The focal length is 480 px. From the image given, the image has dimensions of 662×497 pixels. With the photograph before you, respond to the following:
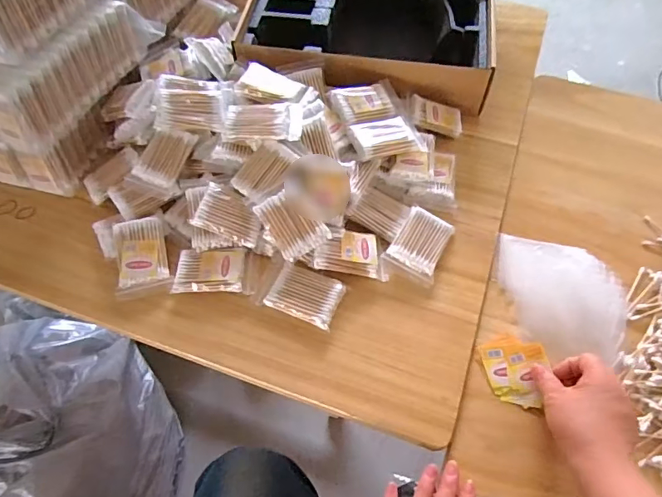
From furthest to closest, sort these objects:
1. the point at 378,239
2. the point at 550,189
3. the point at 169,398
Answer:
the point at 169,398, the point at 550,189, the point at 378,239

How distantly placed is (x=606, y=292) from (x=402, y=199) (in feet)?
0.830

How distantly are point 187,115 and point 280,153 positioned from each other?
131mm

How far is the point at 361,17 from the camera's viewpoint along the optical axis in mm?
799

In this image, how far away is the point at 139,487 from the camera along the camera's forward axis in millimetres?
822

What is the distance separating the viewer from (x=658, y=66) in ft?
5.279

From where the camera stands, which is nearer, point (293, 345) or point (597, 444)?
point (597, 444)

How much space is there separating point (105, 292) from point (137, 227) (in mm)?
85

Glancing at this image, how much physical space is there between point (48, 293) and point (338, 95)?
16.93 inches

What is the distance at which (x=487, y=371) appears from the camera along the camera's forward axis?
49.6cm

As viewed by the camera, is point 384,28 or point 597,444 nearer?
point 597,444

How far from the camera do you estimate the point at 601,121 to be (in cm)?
70.9

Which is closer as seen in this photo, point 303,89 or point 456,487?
point 456,487

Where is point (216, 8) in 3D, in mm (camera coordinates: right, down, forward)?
(-172, -360, 720)

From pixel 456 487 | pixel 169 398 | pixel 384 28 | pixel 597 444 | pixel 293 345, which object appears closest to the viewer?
pixel 597 444

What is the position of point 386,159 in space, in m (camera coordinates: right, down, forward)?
(0.072, -0.115, 0.618)

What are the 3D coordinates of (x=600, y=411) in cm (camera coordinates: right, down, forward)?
(22.2, 13.4, 38.6)

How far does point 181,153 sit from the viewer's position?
586 millimetres

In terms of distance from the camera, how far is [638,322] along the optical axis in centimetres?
52.2

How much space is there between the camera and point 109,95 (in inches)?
25.48

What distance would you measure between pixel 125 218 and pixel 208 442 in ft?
1.979

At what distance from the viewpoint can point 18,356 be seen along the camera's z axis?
75.6cm

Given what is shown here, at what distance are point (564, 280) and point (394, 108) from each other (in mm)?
307
